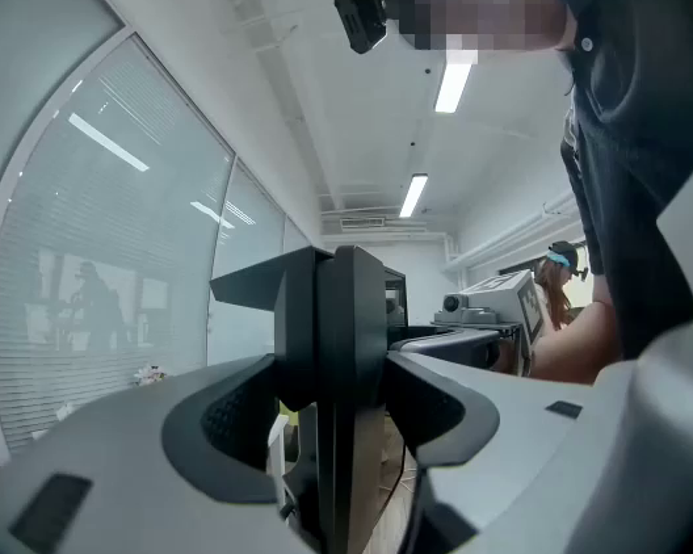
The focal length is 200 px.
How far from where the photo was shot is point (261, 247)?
1.657 metres

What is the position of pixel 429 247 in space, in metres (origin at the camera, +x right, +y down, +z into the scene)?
(1.670, -0.569, 3.793)

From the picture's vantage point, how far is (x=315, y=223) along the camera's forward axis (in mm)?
3285

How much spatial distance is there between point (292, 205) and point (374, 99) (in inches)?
61.47

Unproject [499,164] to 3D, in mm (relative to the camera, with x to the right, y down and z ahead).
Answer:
(2238, -1549, 2212)

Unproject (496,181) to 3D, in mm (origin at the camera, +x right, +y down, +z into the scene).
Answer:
(2241, -1339, 2352)

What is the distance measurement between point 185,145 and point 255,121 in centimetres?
90.4

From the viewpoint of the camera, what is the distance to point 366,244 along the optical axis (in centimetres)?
382.5

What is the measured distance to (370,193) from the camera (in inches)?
130.72

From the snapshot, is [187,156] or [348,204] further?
[348,204]

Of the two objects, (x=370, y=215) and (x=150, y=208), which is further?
(x=370, y=215)

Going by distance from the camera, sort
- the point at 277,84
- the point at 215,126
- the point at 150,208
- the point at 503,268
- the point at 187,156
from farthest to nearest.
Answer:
the point at 503,268 > the point at 277,84 > the point at 215,126 > the point at 187,156 > the point at 150,208

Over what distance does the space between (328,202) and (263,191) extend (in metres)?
2.076

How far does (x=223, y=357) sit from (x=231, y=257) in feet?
2.240

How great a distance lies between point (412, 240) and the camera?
380.7 centimetres

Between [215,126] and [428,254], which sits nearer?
[215,126]

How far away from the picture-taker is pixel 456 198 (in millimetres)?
3168

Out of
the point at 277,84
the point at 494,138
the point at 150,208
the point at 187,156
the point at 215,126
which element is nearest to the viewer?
the point at 150,208

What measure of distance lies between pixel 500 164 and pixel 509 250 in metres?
1.241

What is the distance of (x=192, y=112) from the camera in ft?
2.403

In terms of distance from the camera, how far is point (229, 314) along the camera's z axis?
1.218 m

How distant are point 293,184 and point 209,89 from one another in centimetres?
153.0

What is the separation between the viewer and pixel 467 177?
2631mm
